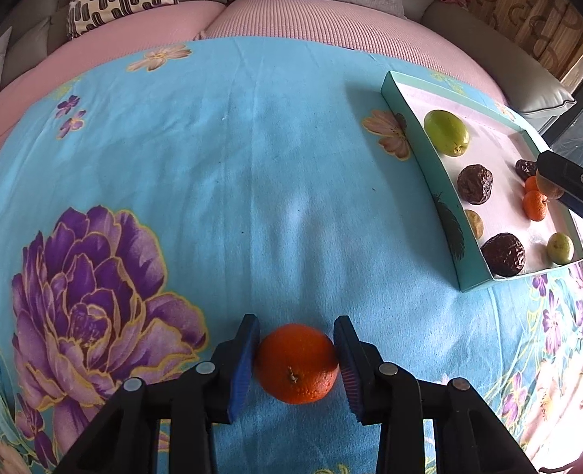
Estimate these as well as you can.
What distance is there between the teal-rimmed white tray at pixel (419, 149) and the orange tangerine at pixel (296, 363), in cm? Leave out the unit.
18.6
Does the teal-rimmed white tray at pixel (419, 149) lie beyond 40 cm of the camera? (Y/N)
N
Where along the depth axis is the orange tangerine at pixel (296, 363), counting from the camera, in cm? Leave out the unit.
9.5
If you stretched a string from the spot at (195, 110) straight to the spot at (205, 119), how long would it be, in cm? Leave out the unit.
1.8
depth from camera for the spot at (256, 328)
In cm, please. Leave out the unit.
11.1
How big is the depth gap between the spot at (195, 110) and the spot at (277, 185), in cm? Leave out the unit.
2.8
the camera and the spot at (246, 298) less than 30 cm apart? (Y/N)
Y
